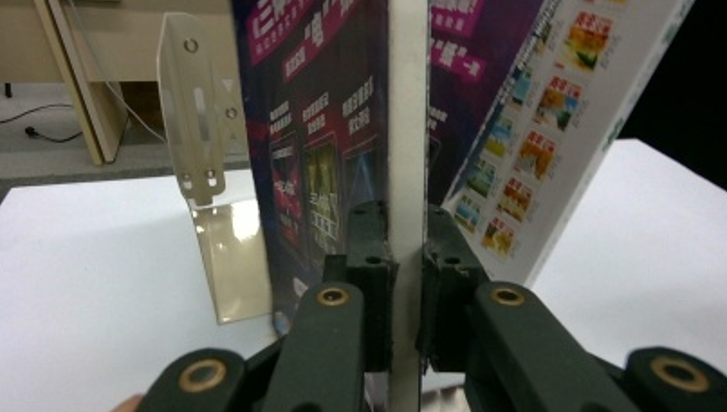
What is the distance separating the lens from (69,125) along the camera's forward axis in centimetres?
171.8

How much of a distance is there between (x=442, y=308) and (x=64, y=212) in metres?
0.392

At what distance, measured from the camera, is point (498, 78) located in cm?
17.6

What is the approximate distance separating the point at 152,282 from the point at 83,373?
0.075 meters

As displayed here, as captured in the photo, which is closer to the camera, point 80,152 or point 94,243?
point 94,243

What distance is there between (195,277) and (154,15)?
1.321 m

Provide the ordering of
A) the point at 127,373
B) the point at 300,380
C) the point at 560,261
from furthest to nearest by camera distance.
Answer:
the point at 560,261, the point at 127,373, the point at 300,380

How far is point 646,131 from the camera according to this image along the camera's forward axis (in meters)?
1.182

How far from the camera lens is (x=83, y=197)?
36.7 centimetres

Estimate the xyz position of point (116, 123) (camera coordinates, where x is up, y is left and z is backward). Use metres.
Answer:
(0.338, 1.018, -1.602)

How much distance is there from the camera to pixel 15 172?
1418 mm

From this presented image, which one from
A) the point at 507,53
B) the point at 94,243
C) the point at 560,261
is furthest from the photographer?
the point at 560,261

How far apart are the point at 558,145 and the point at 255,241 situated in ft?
0.810

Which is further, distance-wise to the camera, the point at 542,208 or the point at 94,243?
the point at 94,243

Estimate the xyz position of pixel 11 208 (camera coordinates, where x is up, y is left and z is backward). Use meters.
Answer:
(-0.002, 0.312, -0.344)

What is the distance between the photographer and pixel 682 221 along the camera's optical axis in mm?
436

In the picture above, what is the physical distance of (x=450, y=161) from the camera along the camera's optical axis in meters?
0.203

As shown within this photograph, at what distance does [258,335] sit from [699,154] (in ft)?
4.228

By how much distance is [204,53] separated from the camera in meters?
0.292

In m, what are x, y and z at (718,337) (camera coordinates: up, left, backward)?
(-0.105, -0.284, -0.311)

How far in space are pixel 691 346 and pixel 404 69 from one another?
14.09 inches

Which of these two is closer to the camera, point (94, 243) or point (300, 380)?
point (300, 380)

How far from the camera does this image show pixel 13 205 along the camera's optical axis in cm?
34.9
